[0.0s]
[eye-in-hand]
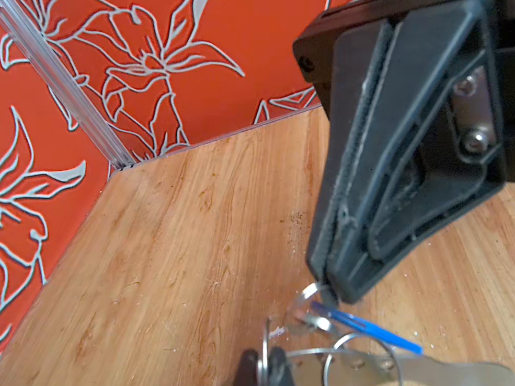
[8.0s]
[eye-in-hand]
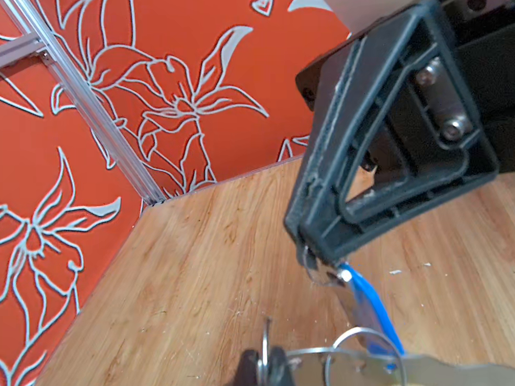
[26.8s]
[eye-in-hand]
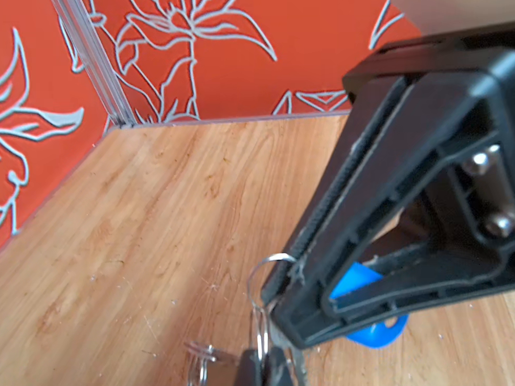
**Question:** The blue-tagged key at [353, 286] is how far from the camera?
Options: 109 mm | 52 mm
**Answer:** 109 mm

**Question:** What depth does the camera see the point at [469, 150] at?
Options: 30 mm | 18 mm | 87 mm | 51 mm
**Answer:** 87 mm

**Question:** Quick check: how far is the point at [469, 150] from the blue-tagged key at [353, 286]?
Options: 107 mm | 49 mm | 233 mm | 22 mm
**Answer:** 49 mm

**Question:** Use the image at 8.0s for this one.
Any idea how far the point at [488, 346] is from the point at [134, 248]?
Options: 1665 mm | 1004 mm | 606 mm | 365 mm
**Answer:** 606 mm

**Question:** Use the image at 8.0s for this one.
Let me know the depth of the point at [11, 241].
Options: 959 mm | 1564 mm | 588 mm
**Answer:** 588 mm

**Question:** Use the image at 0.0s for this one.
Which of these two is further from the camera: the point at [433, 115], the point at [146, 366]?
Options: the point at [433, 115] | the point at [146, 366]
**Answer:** the point at [146, 366]

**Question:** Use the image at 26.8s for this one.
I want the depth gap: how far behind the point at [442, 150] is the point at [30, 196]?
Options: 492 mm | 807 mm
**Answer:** 492 mm

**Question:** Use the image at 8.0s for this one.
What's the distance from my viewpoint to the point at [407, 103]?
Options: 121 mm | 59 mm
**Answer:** 121 mm

